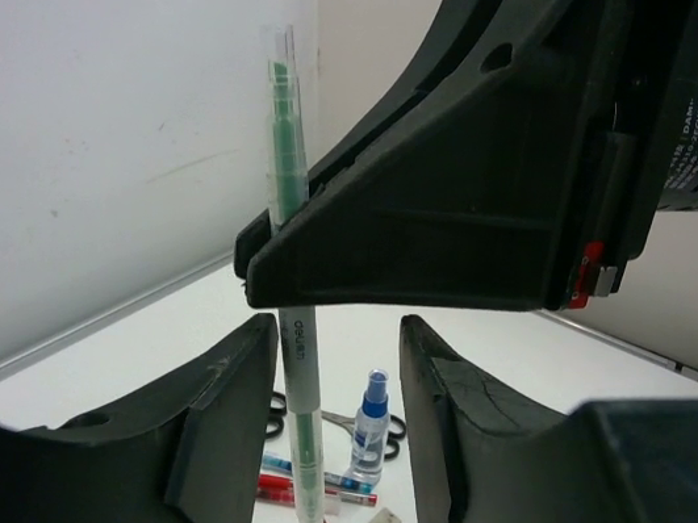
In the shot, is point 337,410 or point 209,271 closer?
point 337,410

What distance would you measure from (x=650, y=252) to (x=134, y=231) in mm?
730

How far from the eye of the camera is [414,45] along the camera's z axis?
795 mm

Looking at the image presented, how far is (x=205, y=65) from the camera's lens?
732 millimetres

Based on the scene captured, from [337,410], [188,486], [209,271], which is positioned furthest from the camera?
[209,271]

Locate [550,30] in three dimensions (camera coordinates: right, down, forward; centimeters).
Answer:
(4.4, -5.1, 11.2)

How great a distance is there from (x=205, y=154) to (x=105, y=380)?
1.206ft

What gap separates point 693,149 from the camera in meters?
0.142

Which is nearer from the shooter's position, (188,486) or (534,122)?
(188,486)

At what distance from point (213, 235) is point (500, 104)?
2.575 feet

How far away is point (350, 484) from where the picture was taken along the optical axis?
0.483 meters

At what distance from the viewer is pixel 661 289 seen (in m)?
0.718

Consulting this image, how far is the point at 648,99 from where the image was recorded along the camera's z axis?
121 millimetres

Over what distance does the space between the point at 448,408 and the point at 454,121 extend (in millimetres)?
70

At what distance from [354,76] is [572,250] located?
2.692 feet

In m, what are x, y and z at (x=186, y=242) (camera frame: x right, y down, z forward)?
(-0.258, -0.030, 0.818)

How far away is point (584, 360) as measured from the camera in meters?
0.678

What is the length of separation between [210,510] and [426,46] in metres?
0.125

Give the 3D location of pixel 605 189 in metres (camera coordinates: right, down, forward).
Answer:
(0.063, -0.017, 0.124)

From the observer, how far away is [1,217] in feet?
1.926

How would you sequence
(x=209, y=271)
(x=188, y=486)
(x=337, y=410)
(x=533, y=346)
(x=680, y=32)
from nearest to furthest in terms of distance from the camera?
(x=188, y=486), (x=680, y=32), (x=337, y=410), (x=533, y=346), (x=209, y=271)

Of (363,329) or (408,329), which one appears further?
(363,329)

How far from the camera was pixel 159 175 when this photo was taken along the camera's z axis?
73.7 centimetres
